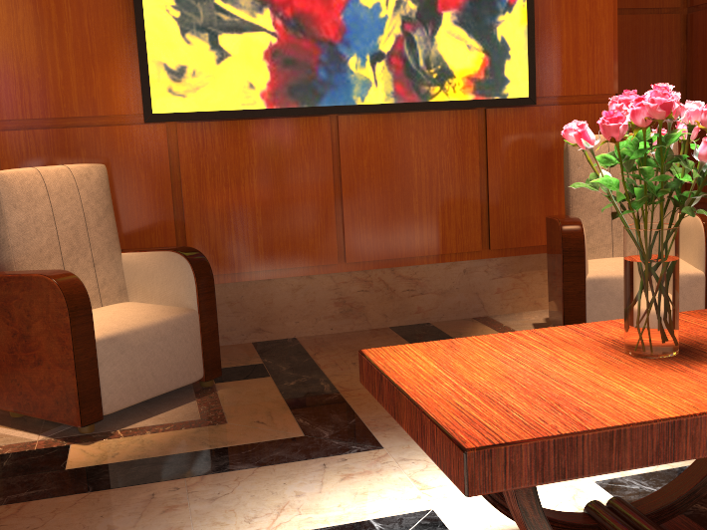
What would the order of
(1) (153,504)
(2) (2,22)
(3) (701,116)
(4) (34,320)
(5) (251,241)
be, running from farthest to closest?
(5) (251,241), (2) (2,22), (4) (34,320), (1) (153,504), (3) (701,116)

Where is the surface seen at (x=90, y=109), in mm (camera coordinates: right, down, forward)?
(-1226, -726, 4157)

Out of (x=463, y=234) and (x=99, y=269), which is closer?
(x=99, y=269)

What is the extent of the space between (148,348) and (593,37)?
289cm

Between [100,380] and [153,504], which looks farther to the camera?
[100,380]

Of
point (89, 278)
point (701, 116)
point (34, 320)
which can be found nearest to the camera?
point (701, 116)

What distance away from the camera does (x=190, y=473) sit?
9.31ft

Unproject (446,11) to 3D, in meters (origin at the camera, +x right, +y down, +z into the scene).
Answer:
(0.47, -1.28, 4.43)

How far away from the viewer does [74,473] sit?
2.90m

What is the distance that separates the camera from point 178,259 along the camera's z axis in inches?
145

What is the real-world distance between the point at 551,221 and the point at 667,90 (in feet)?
8.24

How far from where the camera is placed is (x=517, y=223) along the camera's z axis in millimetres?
4753

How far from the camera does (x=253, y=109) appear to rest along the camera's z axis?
14.0ft

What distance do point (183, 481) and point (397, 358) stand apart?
107cm

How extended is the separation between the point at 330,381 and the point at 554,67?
7.03 feet

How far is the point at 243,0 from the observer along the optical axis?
4.19m

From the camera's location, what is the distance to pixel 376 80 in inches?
173

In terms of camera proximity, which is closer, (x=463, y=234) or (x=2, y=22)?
(x=2, y=22)

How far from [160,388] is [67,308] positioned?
1.82 ft

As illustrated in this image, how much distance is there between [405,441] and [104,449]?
3.45ft

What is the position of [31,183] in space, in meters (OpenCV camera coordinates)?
(-1.27, -0.32, 3.54)

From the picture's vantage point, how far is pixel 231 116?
4245 millimetres

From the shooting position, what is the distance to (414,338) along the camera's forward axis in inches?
174
